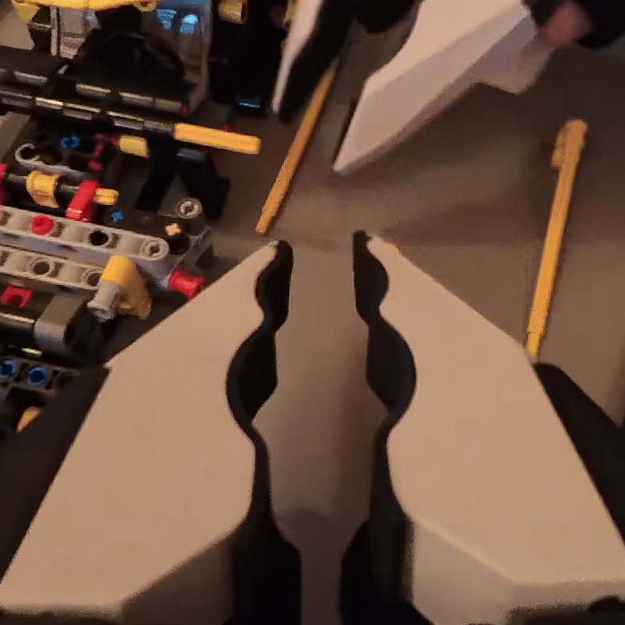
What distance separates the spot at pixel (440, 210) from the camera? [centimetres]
21.0

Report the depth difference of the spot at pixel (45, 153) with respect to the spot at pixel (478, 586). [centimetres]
11.3

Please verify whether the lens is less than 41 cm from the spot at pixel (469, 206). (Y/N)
Y.

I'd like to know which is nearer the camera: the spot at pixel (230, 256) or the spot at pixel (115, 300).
spot at pixel (115, 300)

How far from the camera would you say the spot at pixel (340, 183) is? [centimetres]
21.6

